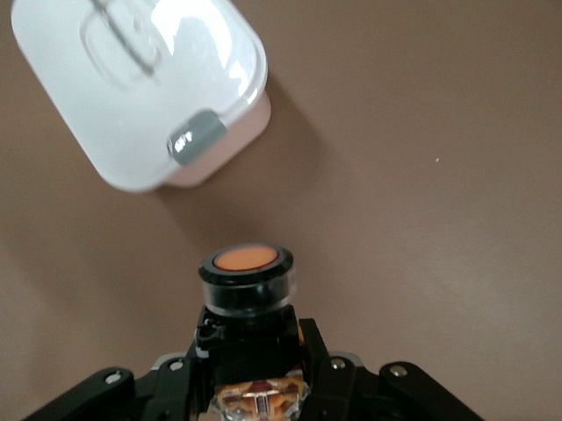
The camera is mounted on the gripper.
Question: How far is the white lidded box seen at (132, 87) from the orange switch seen at (247, 272)?
Answer: Approximately 35.2 centimeters.

Question: Of the orange switch seen at (247, 272) and the white lidded box seen at (132, 87), which one is farther from the camera?
Answer: The white lidded box.

Question: Range to the spot at (41, 80)?
Answer: Approximately 41.7 centimeters.

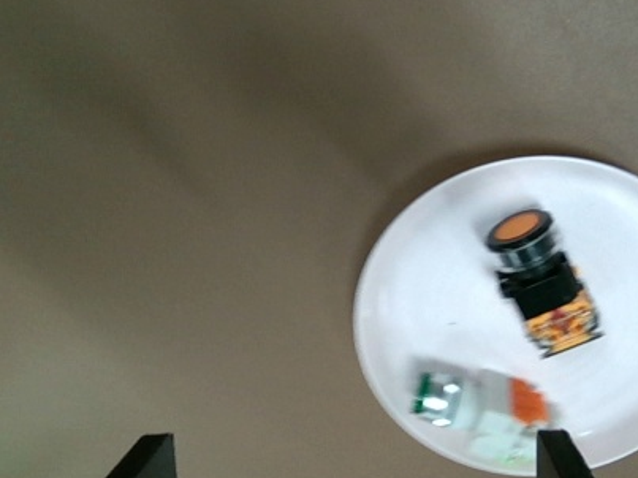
Question: How far is the spot at (619, 315) from the spot at (76, 181)?
Answer: Approximately 29.7 centimeters.

Question: Of the spot at (619, 315) and the spot at (257, 393), which one is farther from the camera?
Answer: The spot at (257, 393).

Question: Range to the spot at (40, 339)?
Answer: Approximately 39.3 centimeters.

